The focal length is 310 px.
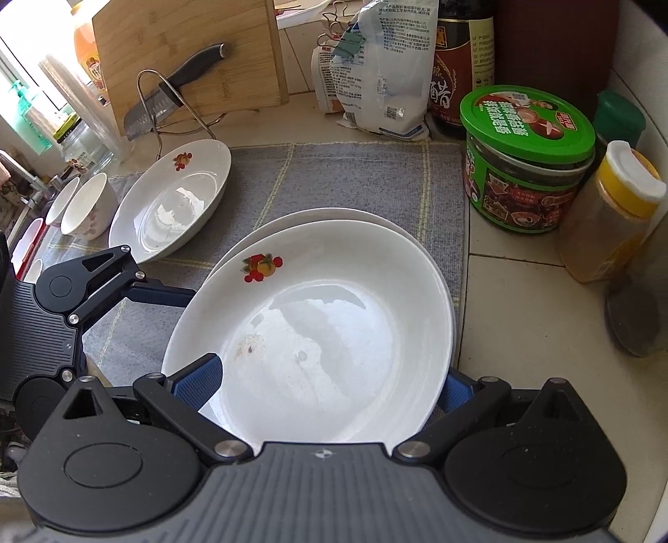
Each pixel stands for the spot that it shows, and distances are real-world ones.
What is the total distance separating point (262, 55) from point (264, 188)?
145 millimetres

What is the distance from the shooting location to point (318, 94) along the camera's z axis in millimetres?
312

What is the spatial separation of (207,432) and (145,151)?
58.0 centimetres

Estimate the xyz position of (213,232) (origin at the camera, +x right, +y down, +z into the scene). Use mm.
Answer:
(-109, -53, 295)

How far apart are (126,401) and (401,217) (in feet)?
0.72

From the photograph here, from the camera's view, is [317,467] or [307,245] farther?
[307,245]

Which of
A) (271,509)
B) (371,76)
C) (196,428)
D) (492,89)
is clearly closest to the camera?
(271,509)

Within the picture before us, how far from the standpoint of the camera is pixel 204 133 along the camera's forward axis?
0.41 m

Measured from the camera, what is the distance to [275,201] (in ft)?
0.95

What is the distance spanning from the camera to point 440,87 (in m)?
0.22

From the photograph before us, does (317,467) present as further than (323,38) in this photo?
No

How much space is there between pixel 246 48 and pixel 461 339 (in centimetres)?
33.3

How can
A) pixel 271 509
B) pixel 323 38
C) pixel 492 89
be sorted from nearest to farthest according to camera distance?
pixel 271 509 → pixel 492 89 → pixel 323 38

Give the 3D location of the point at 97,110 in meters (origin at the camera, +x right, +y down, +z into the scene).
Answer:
(-0.411, -0.321, 0.385)

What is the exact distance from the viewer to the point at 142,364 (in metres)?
0.25

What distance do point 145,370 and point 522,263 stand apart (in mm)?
329

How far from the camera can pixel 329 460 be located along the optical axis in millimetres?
53

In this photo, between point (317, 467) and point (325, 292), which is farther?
point (325, 292)

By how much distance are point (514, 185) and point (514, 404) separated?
0.15 meters

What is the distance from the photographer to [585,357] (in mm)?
150

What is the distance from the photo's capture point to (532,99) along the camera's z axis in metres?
0.16

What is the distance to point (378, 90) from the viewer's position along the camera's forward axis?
9.47 inches

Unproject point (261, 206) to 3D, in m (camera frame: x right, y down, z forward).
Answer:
(-0.060, -0.077, 0.291)
